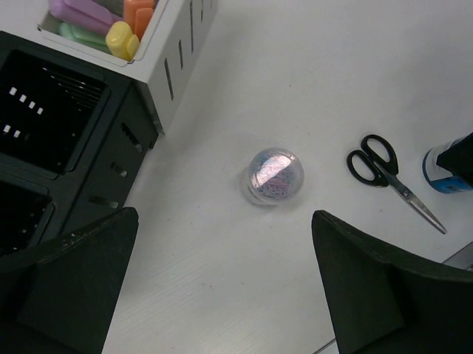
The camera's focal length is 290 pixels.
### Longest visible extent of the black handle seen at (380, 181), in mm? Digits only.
55

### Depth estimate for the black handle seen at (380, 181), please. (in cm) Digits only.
35.7

